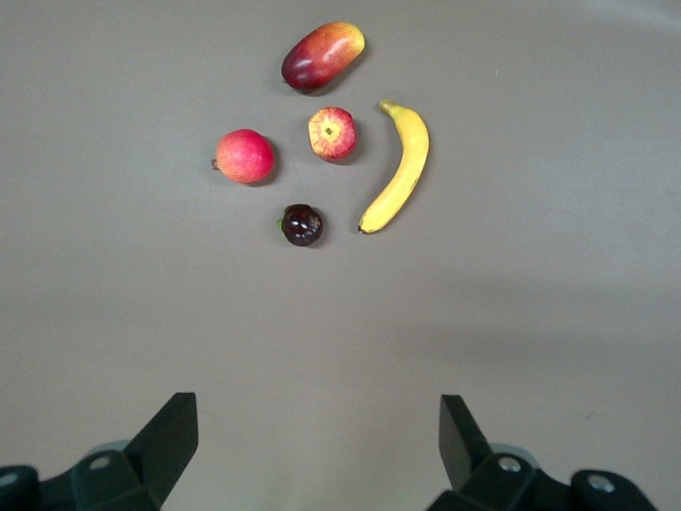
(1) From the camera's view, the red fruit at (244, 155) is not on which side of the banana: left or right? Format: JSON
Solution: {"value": "right"}
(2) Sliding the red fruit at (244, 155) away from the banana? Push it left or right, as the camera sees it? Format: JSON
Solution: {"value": "left"}
